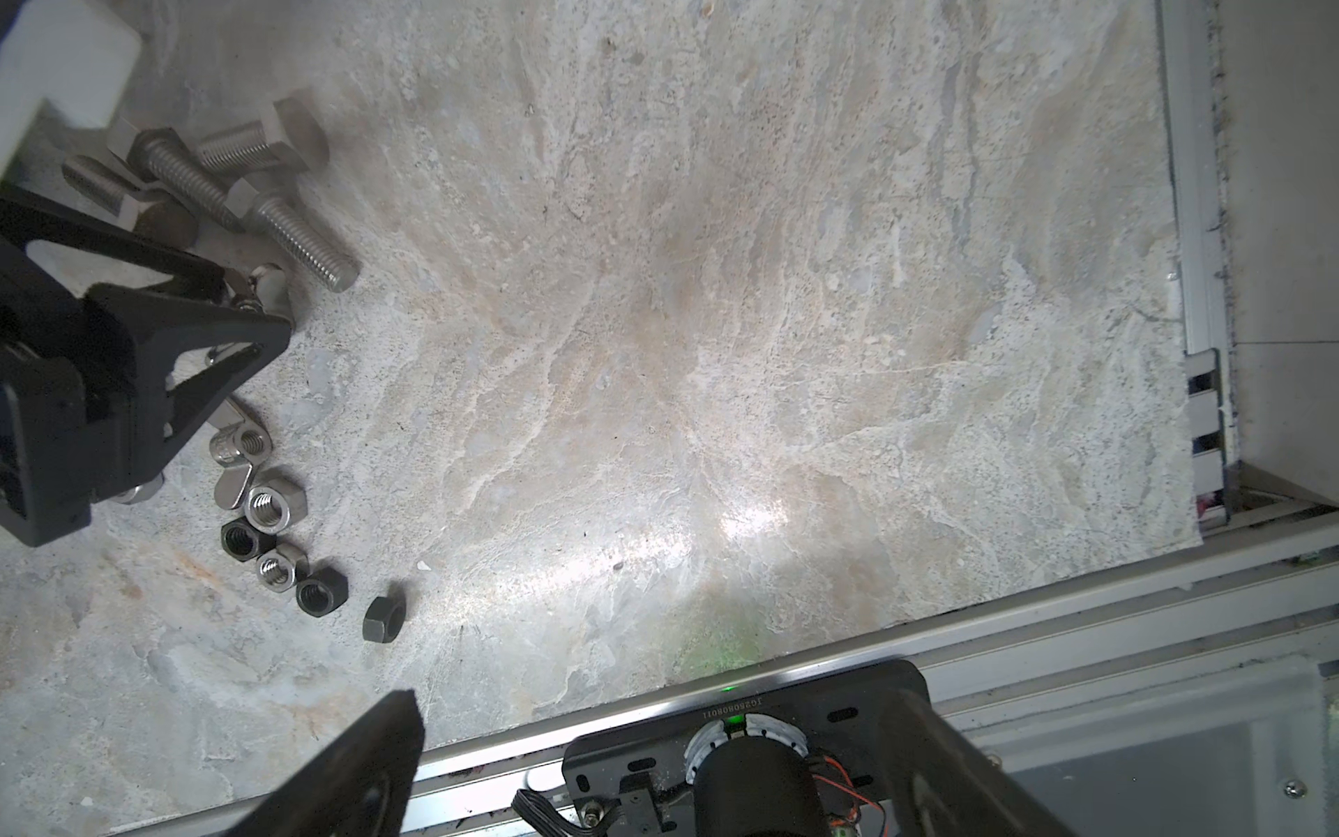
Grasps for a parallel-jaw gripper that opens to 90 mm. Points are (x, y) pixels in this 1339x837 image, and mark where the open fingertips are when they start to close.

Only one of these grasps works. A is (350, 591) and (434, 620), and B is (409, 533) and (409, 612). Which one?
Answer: A

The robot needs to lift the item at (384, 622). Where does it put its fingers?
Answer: [[360, 606], [422, 621]]

